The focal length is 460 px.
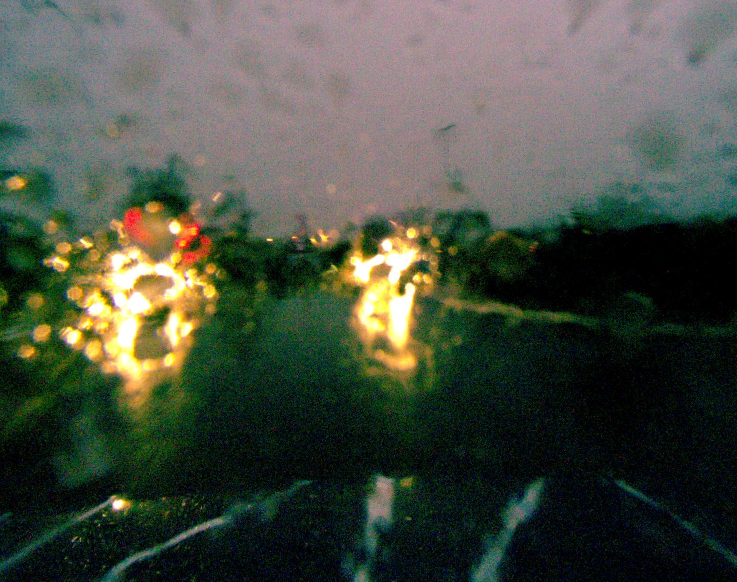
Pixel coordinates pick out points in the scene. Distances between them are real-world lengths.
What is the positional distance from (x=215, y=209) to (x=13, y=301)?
1775cm

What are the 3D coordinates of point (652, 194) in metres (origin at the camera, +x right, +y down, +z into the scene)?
(5.03, -1.69, 7.69)

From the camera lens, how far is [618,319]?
8308mm

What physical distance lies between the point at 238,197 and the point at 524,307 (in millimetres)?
21877

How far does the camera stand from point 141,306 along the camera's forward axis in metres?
13.4

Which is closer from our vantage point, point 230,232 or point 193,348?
point 193,348

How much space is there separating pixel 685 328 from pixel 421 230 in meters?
35.4

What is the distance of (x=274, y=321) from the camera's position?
1058 centimetres

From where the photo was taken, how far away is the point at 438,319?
396 inches

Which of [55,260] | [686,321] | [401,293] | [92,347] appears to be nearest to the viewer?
[686,321]

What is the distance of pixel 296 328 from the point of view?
379 inches

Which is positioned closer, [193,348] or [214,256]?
[193,348]

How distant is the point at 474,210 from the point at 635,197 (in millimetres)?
50218

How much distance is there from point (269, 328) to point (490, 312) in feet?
15.6

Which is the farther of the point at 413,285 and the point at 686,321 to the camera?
the point at 413,285

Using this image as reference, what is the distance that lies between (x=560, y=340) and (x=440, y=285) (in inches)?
468

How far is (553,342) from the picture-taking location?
752 centimetres

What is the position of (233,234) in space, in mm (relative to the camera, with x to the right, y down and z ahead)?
(-8008, -3496, 27578)

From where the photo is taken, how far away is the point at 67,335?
947 cm

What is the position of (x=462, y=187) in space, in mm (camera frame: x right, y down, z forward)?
(5820, -6307, 27147)

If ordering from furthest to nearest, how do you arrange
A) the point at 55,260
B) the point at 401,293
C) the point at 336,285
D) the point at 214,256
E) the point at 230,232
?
the point at 214,256
the point at 230,232
the point at 336,285
the point at 401,293
the point at 55,260

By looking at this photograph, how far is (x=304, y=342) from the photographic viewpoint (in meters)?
8.14

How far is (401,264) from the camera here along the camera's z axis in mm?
17378
